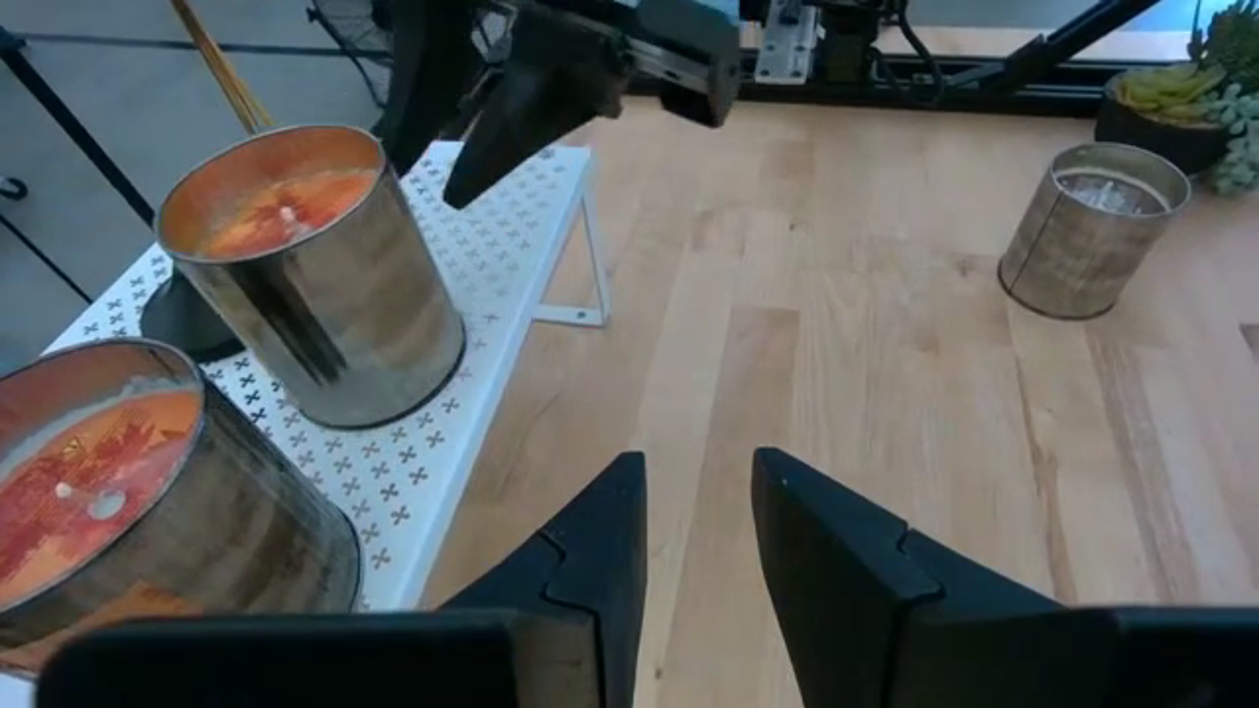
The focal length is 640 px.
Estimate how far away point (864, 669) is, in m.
0.07
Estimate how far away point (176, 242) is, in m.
0.20
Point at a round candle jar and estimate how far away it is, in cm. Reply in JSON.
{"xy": [272, 223], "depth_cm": 21.6}
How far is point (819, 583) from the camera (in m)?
0.08
